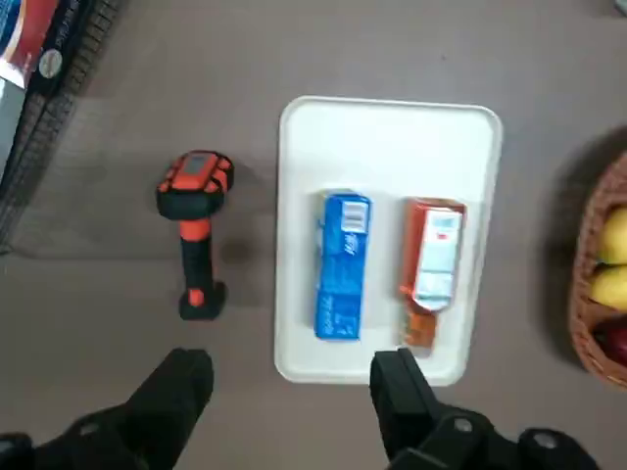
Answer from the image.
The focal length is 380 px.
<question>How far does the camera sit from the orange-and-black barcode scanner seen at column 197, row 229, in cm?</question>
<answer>40.4 cm.</answer>
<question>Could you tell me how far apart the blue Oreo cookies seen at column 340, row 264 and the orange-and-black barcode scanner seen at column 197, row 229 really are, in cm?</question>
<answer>16.4 cm.</answer>
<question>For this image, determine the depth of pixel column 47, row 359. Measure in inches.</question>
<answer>20.9 in.</answer>
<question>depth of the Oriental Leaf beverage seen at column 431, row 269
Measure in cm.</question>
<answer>44.0 cm.</answer>
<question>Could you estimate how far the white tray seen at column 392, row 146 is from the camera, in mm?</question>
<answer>465 mm.</answer>
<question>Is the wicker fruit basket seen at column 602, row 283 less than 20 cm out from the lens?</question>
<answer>No.</answer>
